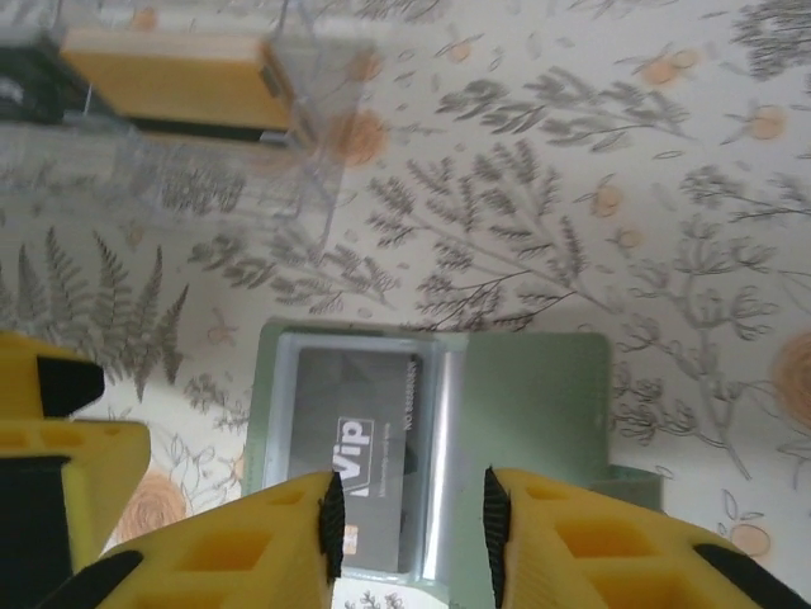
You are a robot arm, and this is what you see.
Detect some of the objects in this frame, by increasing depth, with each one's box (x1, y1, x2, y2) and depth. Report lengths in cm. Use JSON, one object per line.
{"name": "yellow wooden eraser", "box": [61, 28, 293, 132], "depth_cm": 17.8}
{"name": "gray plastic card", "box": [264, 332, 441, 580], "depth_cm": 20.8}
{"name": "clear plastic container", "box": [0, 0, 373, 246], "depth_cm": 26.9}

